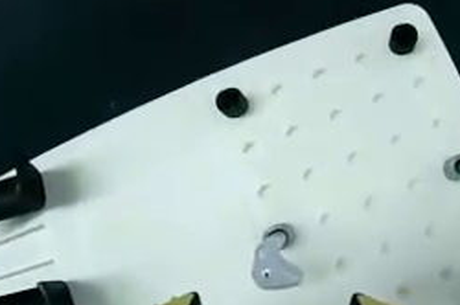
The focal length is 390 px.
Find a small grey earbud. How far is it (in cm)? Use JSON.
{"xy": [273, 267], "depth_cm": 12.8}
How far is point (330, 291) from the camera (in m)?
0.154
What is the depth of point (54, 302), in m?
0.145
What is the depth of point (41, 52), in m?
0.208
